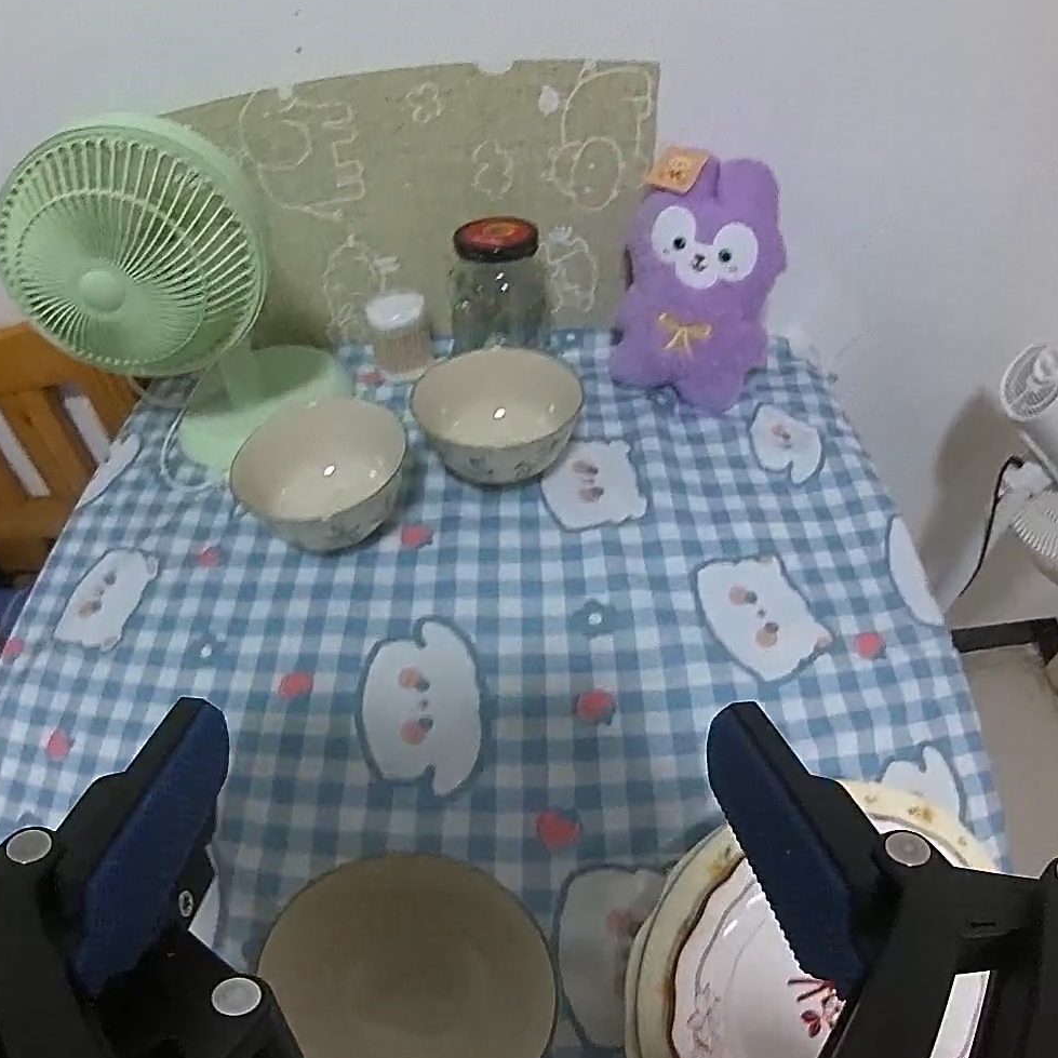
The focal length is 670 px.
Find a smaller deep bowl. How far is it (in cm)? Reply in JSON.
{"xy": [498, 413], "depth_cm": 52.8}
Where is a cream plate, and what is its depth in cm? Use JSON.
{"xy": [407, 974], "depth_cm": 24.8}
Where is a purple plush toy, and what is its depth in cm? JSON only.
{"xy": [708, 252], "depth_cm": 49.1}
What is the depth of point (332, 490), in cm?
49.3
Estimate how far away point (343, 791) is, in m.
0.361
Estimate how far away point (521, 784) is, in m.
0.356
